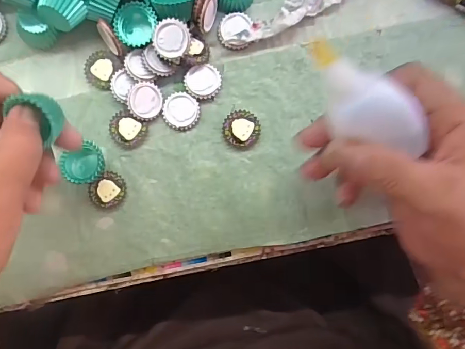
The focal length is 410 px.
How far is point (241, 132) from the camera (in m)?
0.306
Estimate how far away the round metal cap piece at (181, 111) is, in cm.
30.9
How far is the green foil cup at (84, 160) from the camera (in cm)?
30.3
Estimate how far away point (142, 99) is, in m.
0.302
